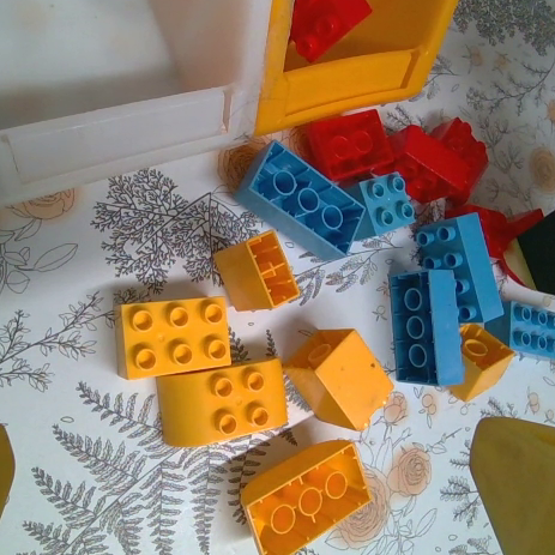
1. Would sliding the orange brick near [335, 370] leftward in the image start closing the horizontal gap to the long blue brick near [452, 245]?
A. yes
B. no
B. no
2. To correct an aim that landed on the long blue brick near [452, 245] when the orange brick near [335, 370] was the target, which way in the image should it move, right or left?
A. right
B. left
B. left
